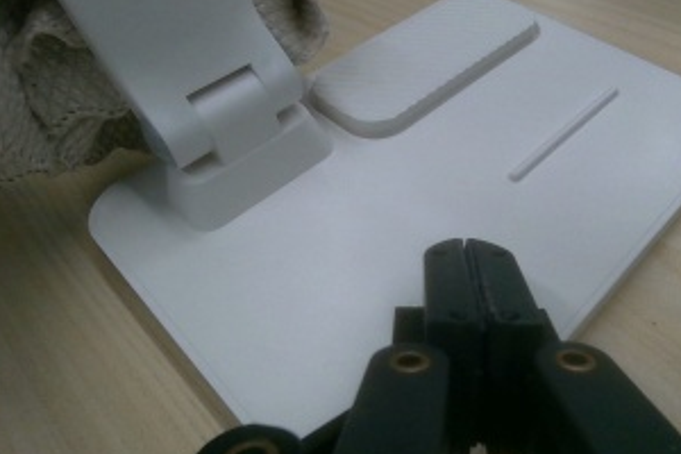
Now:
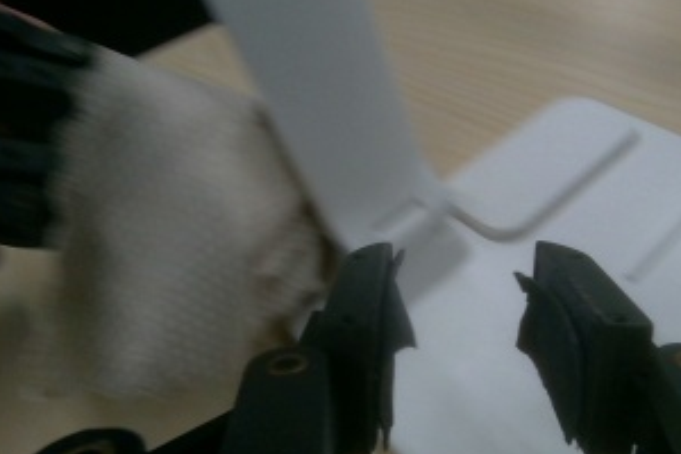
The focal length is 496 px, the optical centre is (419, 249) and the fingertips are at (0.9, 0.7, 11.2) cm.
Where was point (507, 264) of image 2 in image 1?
[374, 164]
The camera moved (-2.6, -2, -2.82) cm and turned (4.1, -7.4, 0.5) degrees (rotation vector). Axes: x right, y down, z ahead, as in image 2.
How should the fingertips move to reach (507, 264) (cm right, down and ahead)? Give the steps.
Same point in image 1: (374, 164)
Lens distortion: small
Corrected for the turn = (374, 164) rotated by (-4.1, 7.4, -0.5) degrees = (438, 201)
Parallax in x = 438 - 507 = -69 px
Pixels from centre = 438 - 419 = 19 px
Depth = (focal length × move right - pixels from centre × move ahead) / parallax = (496 × (-2.6) - 19 × (-2.82)) / (-69) = (-1289.6 - (-53.58)) / (-69) = -1236.02 / (-69) = 17.9 cm
Right of the camera = (x - centre x) × depth / focal length = (507 - 419) × 17.9 / 496 = 3.2 cm
Down from the camera = (y - centre y) × depth / focal length = (264 - 249) × 17.9 / 496 = 0.5 cm
From the fingertips = (right, down, depth) - fingertips = (3.2, 0.5, 17.9) - (0.9, 0.7, 11.2) = (2.3, -0.2, 6.7) cm
Would the fingertips close on that exact spot? no
